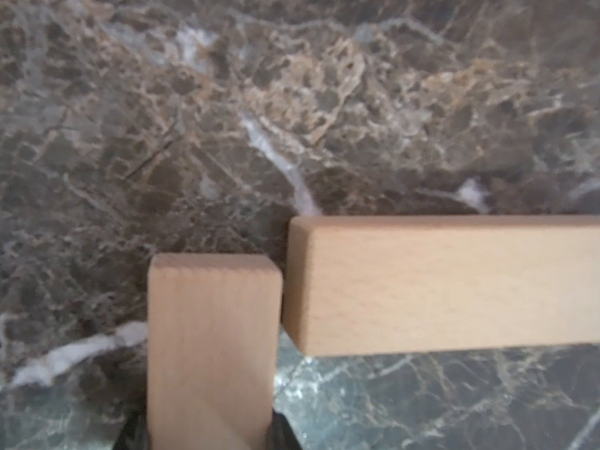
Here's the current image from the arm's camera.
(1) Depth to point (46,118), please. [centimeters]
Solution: 6.7 cm
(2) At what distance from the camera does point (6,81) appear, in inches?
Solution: 2.5 in
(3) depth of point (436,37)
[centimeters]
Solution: 9.8 cm
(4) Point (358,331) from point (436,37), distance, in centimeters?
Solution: 6.8 cm
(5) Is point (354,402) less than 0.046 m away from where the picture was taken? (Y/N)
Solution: N
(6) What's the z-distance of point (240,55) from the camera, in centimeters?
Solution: 8.1 cm
